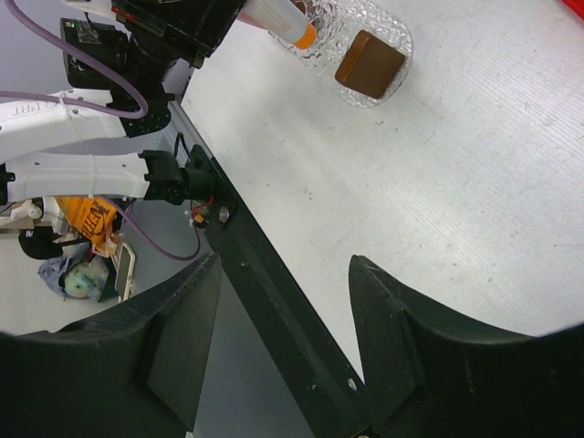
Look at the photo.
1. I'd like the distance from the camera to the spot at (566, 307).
Looks like 326 millimetres.
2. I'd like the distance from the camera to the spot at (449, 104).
Looks like 399 millimetres.
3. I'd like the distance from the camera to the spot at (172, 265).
Looks like 865 millimetres.
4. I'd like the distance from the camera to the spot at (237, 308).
Looks like 679 millimetres.
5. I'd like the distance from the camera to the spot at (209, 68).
Looks like 745 millimetres.
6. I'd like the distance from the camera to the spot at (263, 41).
Looks like 623 millimetres.
